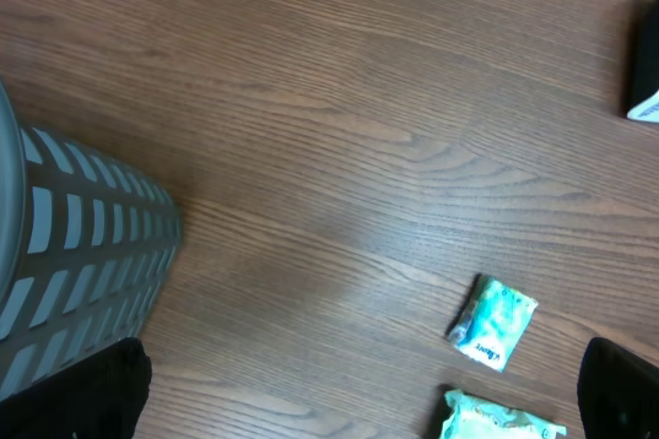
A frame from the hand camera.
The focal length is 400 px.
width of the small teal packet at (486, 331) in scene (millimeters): 53
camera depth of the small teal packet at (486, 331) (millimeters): 355
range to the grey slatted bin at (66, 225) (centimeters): 17
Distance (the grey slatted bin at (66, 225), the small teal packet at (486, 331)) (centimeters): 32
